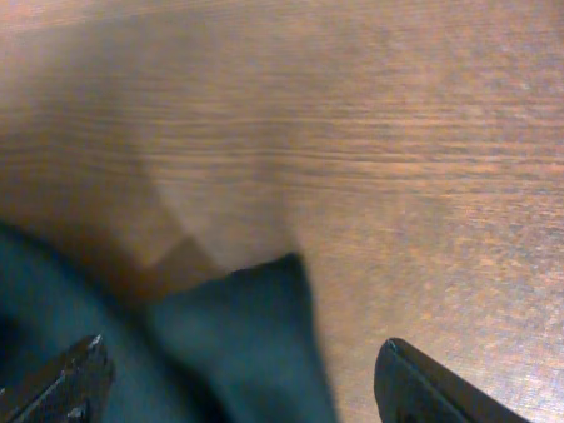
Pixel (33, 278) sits 19.5 cm from the camera.
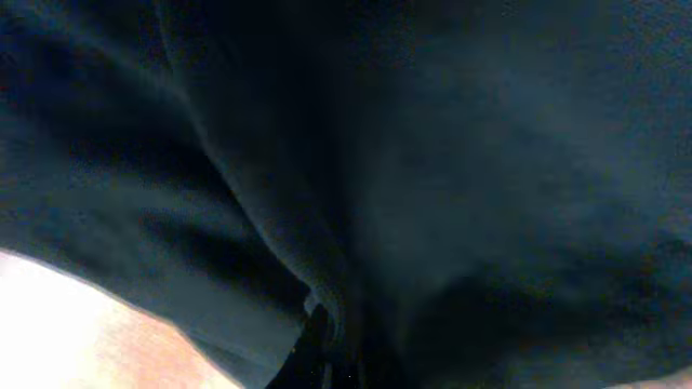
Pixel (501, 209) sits 12.6 cm from the camera.
